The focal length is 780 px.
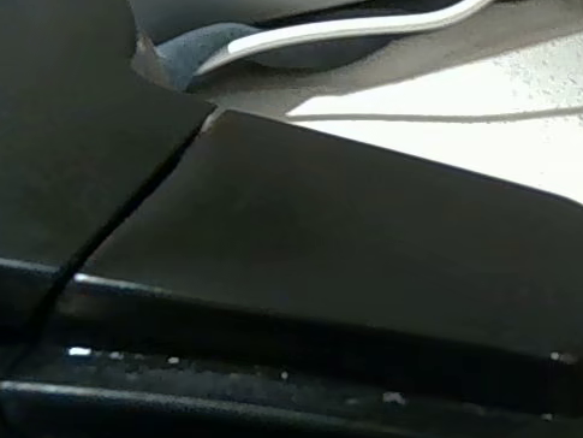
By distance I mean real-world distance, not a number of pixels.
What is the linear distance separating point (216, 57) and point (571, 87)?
21.0 cm

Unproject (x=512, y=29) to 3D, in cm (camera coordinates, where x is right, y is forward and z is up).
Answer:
(14.9, 52.0, 12.9)

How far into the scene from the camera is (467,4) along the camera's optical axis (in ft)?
1.282

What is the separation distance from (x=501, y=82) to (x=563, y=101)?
4.0 centimetres

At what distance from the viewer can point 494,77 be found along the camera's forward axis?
47.2cm

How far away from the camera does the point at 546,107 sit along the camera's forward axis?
1.455 ft

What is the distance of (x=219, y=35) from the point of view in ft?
1.346

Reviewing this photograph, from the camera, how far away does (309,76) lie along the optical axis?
1.544 feet

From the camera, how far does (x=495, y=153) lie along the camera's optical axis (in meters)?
0.410

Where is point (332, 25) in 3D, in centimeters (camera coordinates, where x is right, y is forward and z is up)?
(2.3, 40.6, 9.6)

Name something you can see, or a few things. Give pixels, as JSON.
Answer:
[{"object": "kettle", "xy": [192, 253]}]

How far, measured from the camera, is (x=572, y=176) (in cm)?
39.1

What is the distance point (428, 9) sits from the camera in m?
0.493
